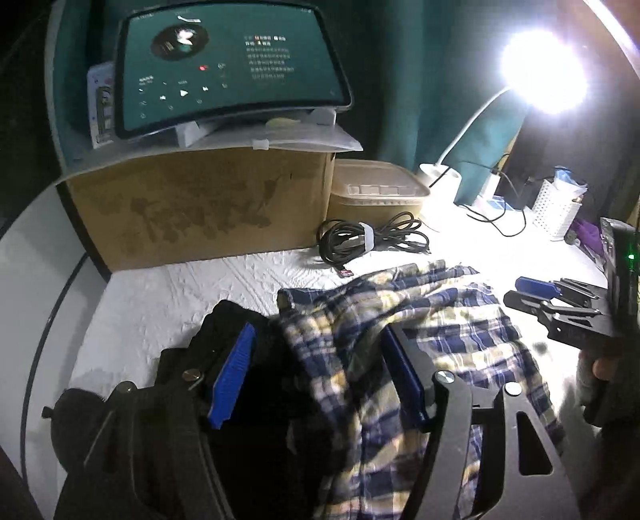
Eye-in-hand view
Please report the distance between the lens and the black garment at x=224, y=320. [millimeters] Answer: 159
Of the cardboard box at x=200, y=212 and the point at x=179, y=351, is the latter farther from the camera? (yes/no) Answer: no
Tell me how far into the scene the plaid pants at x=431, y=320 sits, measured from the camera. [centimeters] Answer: 14.6
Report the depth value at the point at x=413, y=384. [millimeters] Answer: 73
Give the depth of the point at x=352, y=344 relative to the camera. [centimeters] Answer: 10.9
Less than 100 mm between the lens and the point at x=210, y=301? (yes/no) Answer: no
